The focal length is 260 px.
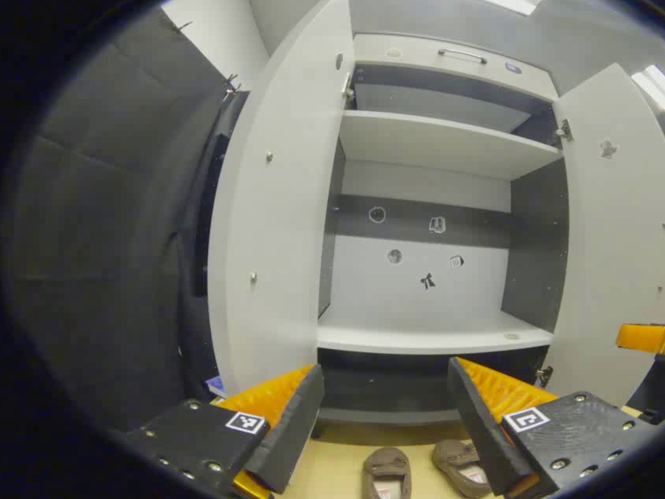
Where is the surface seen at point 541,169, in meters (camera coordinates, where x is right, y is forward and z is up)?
(0.495, 0.419, 0.219)

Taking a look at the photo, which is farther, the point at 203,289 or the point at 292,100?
the point at 203,289

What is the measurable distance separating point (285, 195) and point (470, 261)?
568 millimetres

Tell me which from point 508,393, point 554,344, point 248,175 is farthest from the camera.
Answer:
point 554,344

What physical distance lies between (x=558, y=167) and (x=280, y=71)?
0.574m

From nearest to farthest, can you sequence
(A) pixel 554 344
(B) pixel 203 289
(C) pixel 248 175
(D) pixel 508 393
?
(D) pixel 508 393 → (C) pixel 248 175 → (A) pixel 554 344 → (B) pixel 203 289

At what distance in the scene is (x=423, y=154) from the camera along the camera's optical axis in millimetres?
524

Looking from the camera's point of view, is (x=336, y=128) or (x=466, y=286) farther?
(x=466, y=286)

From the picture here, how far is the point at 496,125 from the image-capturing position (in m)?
0.514

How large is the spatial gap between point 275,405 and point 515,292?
0.645m

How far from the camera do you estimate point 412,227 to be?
622mm

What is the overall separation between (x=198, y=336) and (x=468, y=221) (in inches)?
45.47

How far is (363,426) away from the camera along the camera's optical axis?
1.253ft

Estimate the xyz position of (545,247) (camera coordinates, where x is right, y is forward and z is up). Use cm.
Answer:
(46.5, 40.7, -0.1)

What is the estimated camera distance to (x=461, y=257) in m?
0.603

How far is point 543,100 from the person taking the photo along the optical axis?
320mm

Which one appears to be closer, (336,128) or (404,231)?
(336,128)

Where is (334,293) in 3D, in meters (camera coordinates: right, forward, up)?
(0.003, 0.654, -0.130)

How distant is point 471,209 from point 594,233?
0.362 metres

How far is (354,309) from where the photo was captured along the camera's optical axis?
597 mm

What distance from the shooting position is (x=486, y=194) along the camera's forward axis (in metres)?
0.587

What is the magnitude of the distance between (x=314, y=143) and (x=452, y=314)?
593 mm

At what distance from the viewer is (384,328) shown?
18.01 inches
